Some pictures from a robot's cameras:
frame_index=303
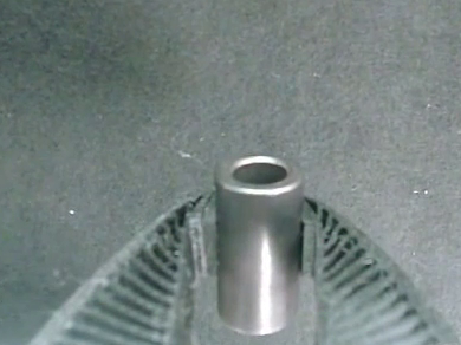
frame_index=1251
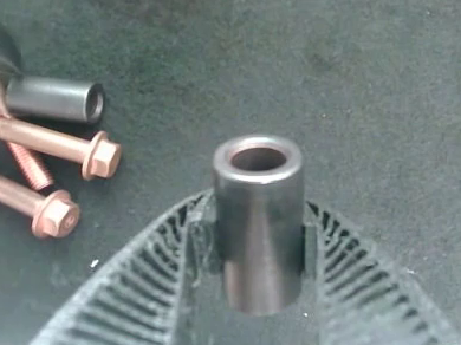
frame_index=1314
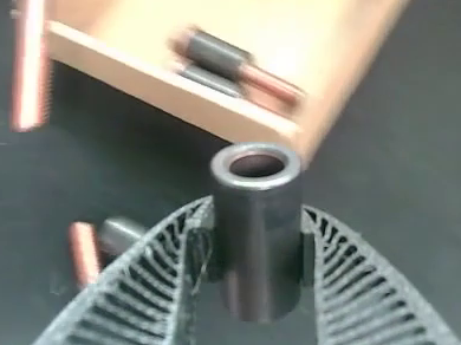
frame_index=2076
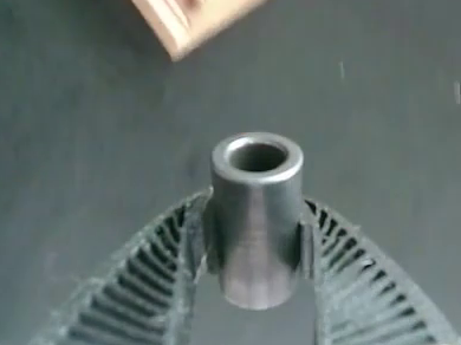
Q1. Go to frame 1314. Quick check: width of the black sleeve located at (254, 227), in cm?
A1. Approx. 2.0cm

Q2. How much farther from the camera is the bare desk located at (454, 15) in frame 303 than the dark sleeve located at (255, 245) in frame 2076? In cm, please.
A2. 9.3cm

